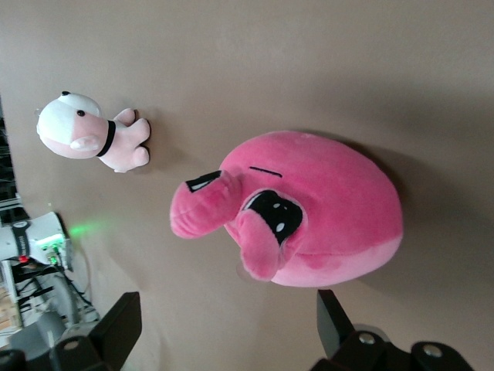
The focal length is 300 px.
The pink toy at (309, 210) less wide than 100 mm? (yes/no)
No.
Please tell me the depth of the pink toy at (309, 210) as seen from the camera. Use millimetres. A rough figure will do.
About 214 mm.
